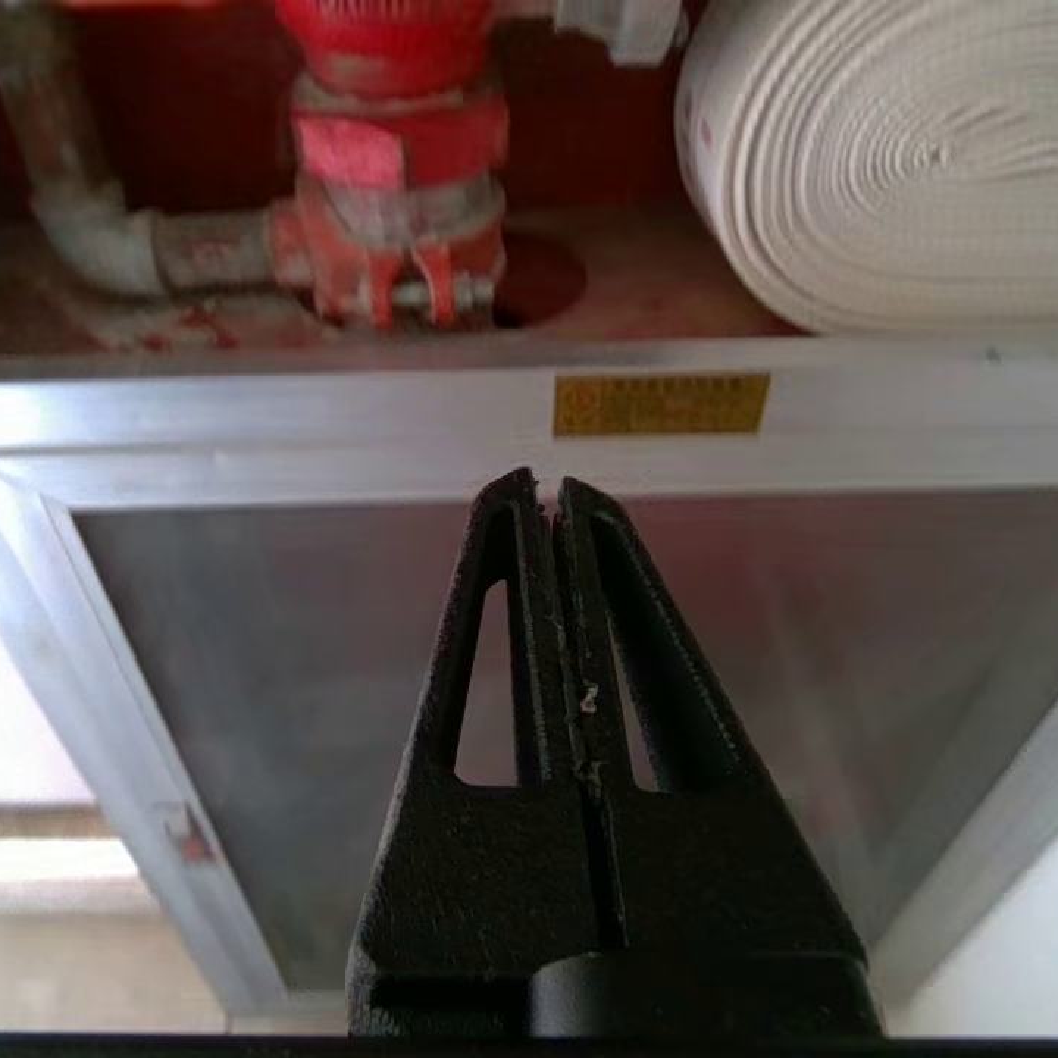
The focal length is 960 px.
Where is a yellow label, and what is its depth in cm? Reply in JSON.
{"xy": [661, 403], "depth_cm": 42.2}
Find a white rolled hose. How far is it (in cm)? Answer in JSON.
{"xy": [1035, 146], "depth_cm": 38.6}
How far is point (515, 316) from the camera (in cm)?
45.7
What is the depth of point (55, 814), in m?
1.11
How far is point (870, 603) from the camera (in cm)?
52.6
